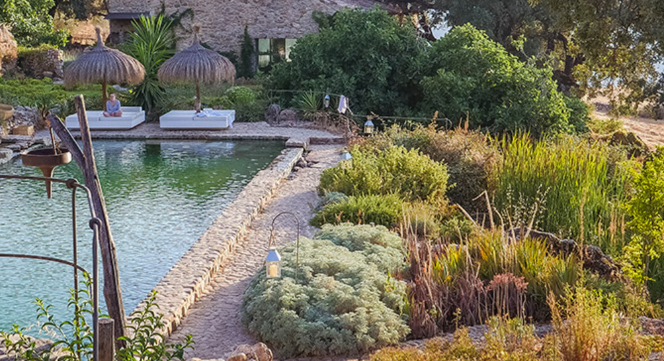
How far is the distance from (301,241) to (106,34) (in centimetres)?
2875

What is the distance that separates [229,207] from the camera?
31.7 feet

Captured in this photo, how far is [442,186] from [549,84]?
324 inches

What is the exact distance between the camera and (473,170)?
1051 centimetres

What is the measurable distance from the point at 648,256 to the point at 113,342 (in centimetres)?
510

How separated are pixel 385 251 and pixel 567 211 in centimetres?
235

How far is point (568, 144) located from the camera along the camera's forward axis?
34.6 ft

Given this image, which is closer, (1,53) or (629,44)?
(629,44)

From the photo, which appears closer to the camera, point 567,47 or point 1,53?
point 567,47

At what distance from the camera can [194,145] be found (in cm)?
1628

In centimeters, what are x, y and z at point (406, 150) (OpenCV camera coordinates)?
(103, -42, 1150)

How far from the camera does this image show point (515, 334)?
531 cm

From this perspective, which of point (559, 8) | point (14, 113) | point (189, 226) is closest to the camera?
point (559, 8)

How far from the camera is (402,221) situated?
27.3 ft

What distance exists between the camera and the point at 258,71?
24.6m

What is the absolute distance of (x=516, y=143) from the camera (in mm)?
10520

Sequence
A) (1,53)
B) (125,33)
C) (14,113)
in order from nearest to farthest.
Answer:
(14,113) < (1,53) < (125,33)

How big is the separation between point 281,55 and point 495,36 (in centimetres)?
688

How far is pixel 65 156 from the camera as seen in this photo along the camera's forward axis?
13.6ft

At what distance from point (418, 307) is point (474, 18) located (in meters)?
20.3

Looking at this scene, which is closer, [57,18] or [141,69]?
[141,69]

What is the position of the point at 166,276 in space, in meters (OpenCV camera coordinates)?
(-1.40, 0.81, 6.98)

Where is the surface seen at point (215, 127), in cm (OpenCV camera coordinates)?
(-244, -111, 1735)
